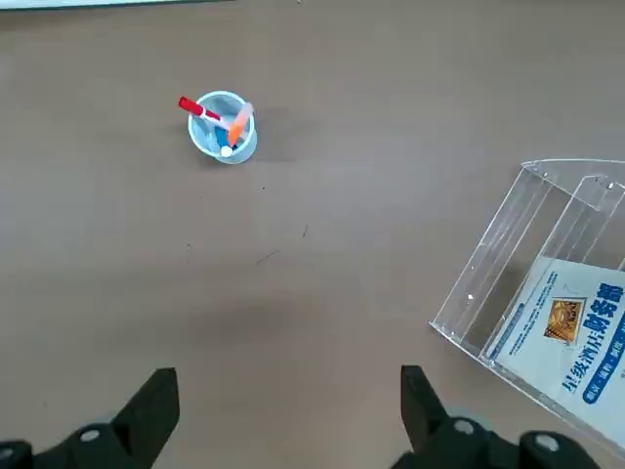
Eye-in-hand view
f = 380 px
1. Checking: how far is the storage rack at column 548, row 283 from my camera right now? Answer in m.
0.520
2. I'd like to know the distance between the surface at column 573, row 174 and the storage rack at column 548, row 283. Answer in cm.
23.2
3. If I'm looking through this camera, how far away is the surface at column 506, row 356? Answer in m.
0.528
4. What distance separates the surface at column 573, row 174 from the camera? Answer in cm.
63.1
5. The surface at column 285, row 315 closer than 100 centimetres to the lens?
Yes.
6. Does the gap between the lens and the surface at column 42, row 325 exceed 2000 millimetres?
No.
